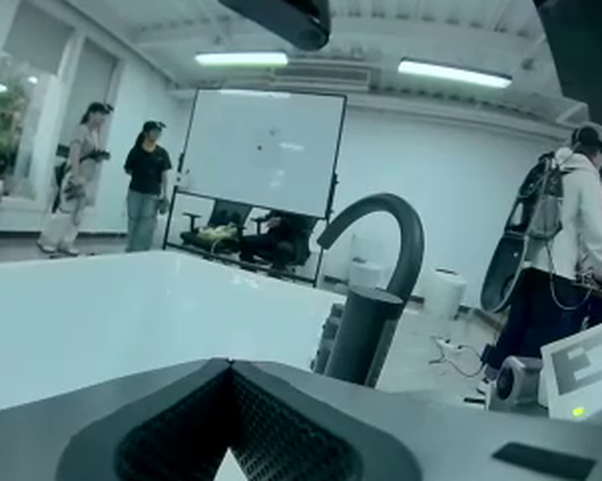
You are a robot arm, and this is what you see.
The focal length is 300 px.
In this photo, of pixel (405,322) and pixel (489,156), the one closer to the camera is pixel (405,322).
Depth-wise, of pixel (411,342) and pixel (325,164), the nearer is pixel (325,164).
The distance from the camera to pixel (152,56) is 11 ft.
